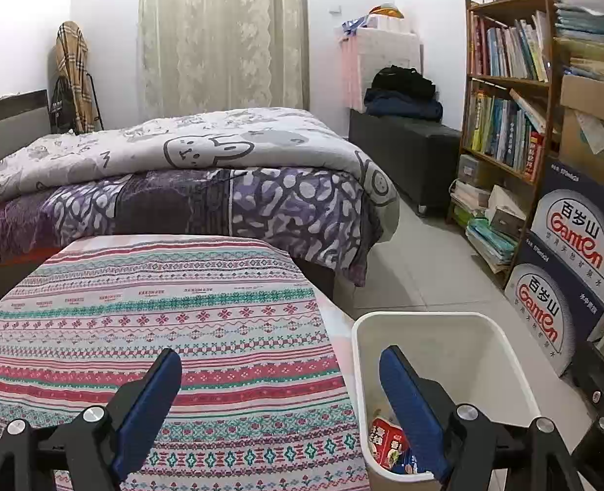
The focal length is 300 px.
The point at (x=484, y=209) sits 99.8 cm from the camera.
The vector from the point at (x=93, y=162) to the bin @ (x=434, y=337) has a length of 85.0 cm.
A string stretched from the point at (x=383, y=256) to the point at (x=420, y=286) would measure 18.8 cm.
